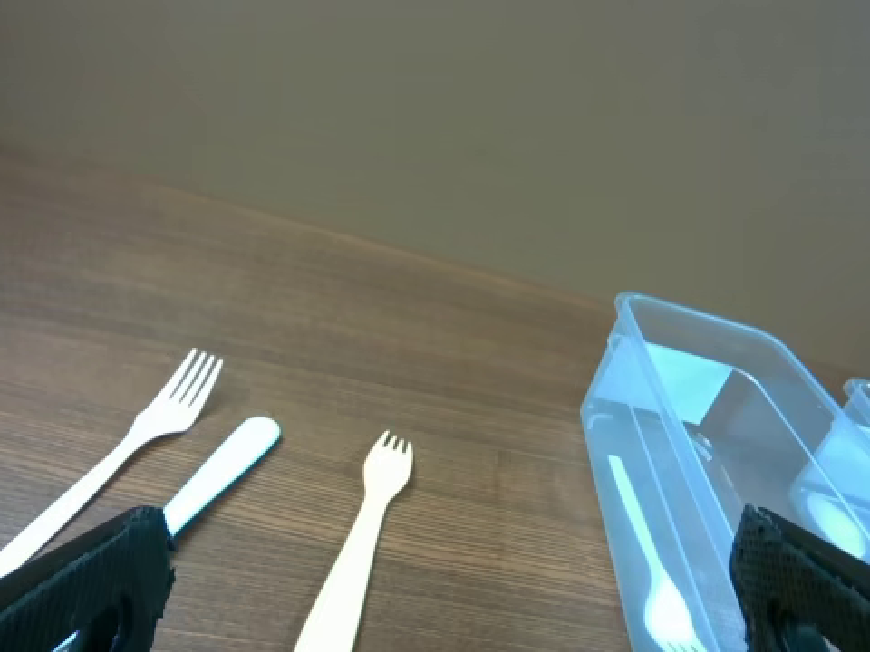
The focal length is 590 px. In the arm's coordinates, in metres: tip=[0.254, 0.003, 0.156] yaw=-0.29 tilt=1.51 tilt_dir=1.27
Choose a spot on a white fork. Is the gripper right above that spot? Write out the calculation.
White fork: pixel (169, 415)
Spot straight below the gripper: below the image
Offset right in the image ≈ -0.116 m
Offset up in the image ≈ 0.194 m
Image right, in the arm's axes = (cos(yaw), sin(yaw)) = (cos(-0.29), sin(-0.29)) = (0.958, -0.286)
Image up, in the arm's axes = (-sin(yaw), cos(yaw)) = (0.286, 0.958)
Move = offset right × image right + offset up × image up = -0.116 × (0.958, -0.286) + 0.194 × (0.286, 0.958) = (-0.056, 0.219) m
Goal = tip + move = (0.254, 0.003) + (-0.056, 0.219) = (0.198, 0.222) m
Distance to move = √((-0.056)² + 0.219²) = 0.226 m
Lined up (within 0.02 m)? 0.226 ≥ 0.02, so no
